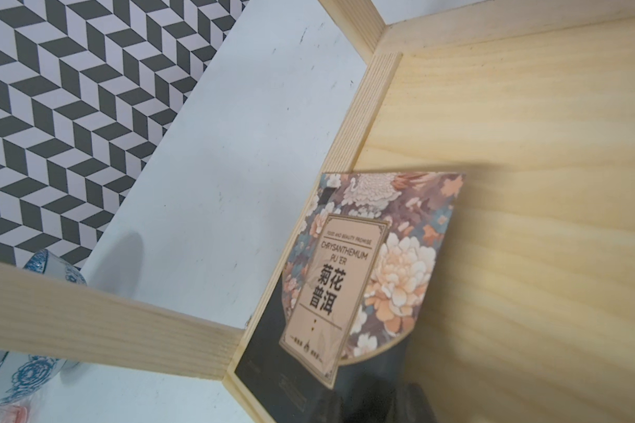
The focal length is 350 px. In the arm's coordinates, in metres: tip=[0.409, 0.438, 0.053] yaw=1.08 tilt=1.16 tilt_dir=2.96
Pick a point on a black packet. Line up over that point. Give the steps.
Black packet: pixel (362, 283)
Going straight down, the gripper lands at: (377, 402)
Error right in the image ≈ 0.004 m
Error up in the image ≈ 0.031 m
Image right, in the arm's axes = (cos(yaw), sin(yaw)) = (cos(1.08), sin(1.08)) = (0.471, 0.882)
Image up, in the arm's axes = (-sin(yaw), cos(yaw)) = (-0.882, 0.471)
Move = error right × image right + error up × image up = 0.004 × (0.471, 0.882) + 0.031 × (-0.882, 0.471) = (-0.025, 0.018) m
Target = tip + move = (0.409, 0.438) + (-0.025, 0.018) = (0.384, 0.456) m
Distance to move = √((-0.025)² + 0.018²) = 0.031 m
Already lined up (within 0.02 m)? 0.031 ≥ 0.02, so no
